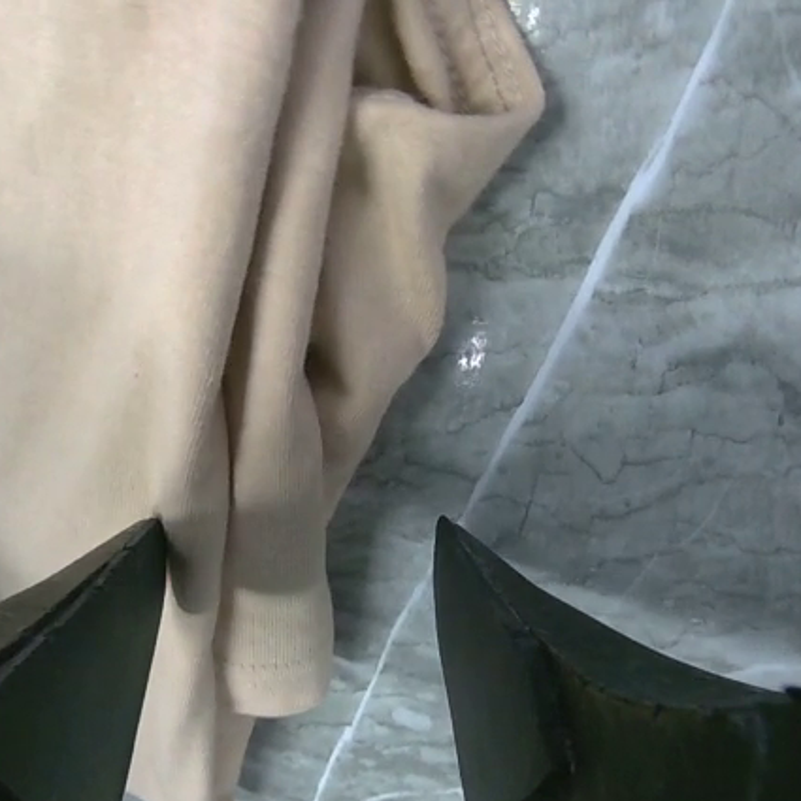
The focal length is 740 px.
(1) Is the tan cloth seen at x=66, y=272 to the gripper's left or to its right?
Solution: left
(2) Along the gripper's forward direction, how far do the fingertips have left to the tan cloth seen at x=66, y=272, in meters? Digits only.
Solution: 0.038
